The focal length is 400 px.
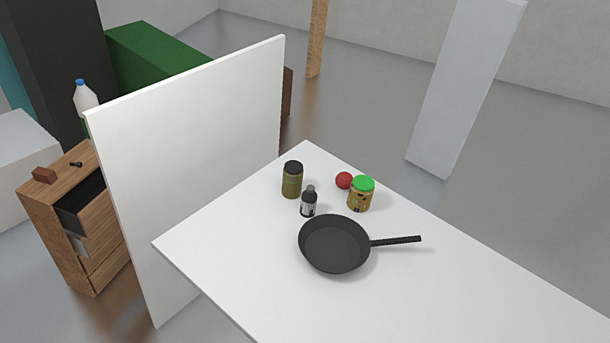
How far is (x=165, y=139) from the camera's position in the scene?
4.465ft

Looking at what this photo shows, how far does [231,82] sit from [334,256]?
2.363 feet

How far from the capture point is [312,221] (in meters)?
1.383

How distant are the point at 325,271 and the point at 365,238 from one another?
0.192 meters

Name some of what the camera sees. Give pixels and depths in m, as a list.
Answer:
- pan [340, 243]: 1.366 m
- bottle [308, 201]: 1.384 m
- jar [292, 179]: 1.424 m

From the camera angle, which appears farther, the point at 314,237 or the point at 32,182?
the point at 32,182

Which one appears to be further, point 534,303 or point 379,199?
point 379,199

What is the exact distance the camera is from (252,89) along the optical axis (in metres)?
1.583

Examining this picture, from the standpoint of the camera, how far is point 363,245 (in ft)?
4.426

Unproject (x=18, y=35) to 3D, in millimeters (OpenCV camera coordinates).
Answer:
(-1484, -706, 2091)

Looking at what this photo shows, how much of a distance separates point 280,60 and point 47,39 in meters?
1.453

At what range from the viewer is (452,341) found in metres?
1.149

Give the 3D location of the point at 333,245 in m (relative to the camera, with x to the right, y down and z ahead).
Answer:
(0.097, 0.248, 1.357)

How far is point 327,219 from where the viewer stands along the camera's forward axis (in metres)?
1.406

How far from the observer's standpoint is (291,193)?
1.473 m

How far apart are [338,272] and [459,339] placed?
1.275 ft

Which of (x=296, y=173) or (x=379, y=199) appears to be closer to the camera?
(x=296, y=173)

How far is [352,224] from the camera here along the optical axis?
1392mm
